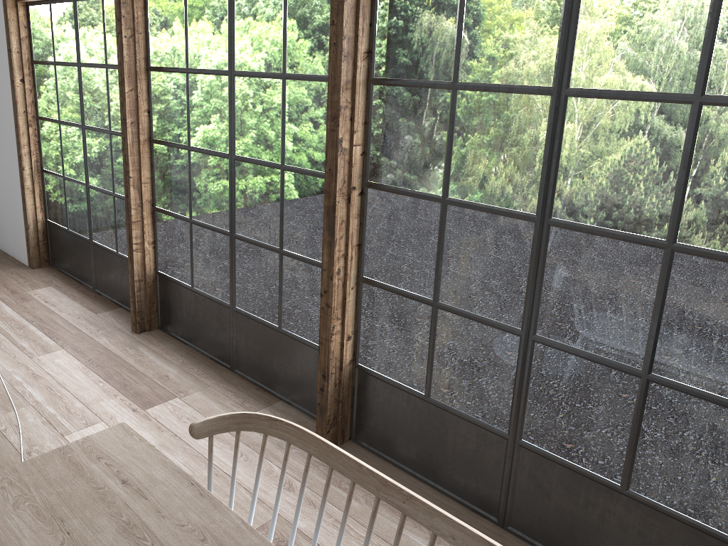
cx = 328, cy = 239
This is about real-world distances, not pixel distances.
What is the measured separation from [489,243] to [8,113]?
439 centimetres

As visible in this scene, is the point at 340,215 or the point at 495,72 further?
the point at 340,215

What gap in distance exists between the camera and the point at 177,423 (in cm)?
316

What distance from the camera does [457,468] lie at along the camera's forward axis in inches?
103

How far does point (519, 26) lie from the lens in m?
2.11

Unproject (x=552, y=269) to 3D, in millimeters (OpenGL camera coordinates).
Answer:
(780, -106, -2176)

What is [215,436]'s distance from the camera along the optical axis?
121 inches

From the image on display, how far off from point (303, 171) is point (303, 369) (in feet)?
3.36

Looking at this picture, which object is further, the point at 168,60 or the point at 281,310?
the point at 168,60

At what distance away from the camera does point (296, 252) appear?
312cm

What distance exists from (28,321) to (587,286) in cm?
368

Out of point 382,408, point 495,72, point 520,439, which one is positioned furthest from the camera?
point 382,408

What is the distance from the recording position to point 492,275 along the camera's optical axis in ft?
7.71

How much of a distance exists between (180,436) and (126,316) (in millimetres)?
1624

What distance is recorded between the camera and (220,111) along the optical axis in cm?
336

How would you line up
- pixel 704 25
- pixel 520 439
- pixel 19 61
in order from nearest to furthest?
1. pixel 704 25
2. pixel 520 439
3. pixel 19 61

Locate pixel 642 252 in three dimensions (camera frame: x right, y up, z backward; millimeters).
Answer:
(980, -40, -1956)

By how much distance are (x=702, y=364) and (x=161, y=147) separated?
3.05 m

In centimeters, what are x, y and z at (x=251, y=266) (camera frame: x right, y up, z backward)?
(-41, -15, -340)

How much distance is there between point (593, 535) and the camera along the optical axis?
7.34 ft

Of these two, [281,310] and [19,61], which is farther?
[19,61]

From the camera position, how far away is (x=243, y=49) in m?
3.14

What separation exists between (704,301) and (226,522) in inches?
58.3
